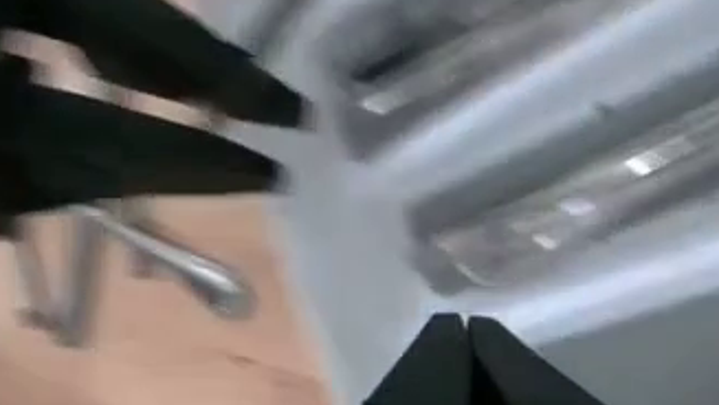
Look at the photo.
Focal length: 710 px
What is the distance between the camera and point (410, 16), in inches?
Roughly 9.1 inches.
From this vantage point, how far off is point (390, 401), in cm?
Roughly 7.2 centimetres.
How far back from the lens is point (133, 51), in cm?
Roughly 17.9 centimetres.
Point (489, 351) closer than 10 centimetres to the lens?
Yes.
